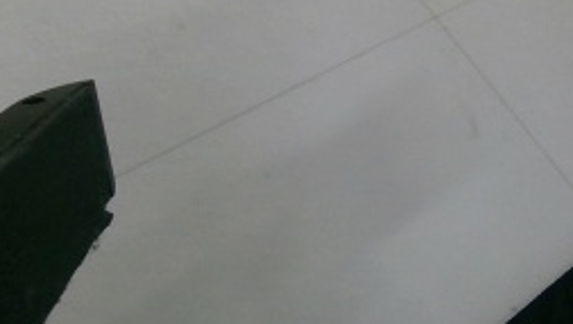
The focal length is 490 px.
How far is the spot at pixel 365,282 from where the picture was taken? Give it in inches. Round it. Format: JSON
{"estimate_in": 6}

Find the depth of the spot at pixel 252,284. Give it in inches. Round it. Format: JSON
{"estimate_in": 6}

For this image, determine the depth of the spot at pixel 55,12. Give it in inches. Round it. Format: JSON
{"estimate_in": 7}

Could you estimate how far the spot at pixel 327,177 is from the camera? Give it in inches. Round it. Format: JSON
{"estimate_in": 7}

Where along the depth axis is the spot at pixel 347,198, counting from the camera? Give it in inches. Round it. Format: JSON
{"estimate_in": 7}

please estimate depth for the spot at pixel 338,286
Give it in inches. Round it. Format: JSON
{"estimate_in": 6}

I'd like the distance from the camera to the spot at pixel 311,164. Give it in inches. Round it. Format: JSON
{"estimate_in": 7}

